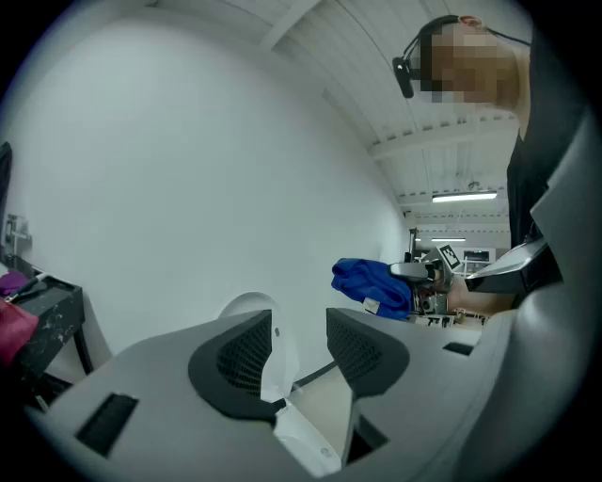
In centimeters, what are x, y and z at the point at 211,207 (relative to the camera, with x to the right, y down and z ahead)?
(-36.0, -12.9, 50.5)

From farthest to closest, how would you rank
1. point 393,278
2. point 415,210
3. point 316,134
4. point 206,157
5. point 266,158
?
point 415,210
point 316,134
point 266,158
point 206,157
point 393,278

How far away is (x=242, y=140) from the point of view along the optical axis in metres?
0.583

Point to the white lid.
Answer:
(245,310)

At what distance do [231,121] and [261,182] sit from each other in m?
0.351

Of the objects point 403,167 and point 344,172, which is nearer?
point 344,172

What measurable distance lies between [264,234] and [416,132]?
2046 millimetres

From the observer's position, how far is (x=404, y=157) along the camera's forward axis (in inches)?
62.94

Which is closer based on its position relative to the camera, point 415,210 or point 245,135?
point 245,135

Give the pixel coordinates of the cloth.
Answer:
(372, 282)

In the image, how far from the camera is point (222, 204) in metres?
0.535

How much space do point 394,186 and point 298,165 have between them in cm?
245.7

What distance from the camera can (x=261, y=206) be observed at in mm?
653

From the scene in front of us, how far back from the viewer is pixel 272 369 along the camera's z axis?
487 millimetres

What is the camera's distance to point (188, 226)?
44.8 cm

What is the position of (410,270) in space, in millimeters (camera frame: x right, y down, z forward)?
(202, 57, 221)

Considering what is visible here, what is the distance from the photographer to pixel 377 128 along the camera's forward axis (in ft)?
4.352

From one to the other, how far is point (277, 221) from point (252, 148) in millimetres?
400

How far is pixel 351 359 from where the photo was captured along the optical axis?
0.258ft
